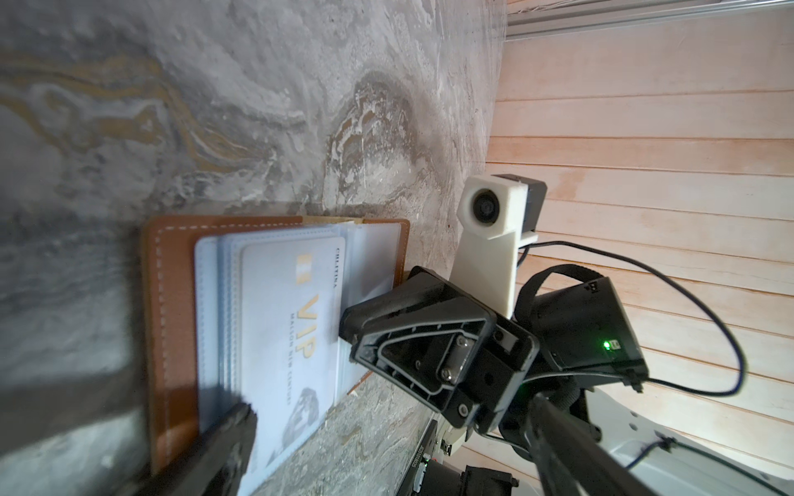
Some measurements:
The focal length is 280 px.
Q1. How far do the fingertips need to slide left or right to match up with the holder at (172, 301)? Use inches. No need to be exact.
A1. left 2

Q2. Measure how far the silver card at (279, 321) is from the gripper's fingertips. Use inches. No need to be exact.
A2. 2

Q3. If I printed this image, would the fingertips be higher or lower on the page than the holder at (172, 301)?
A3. lower

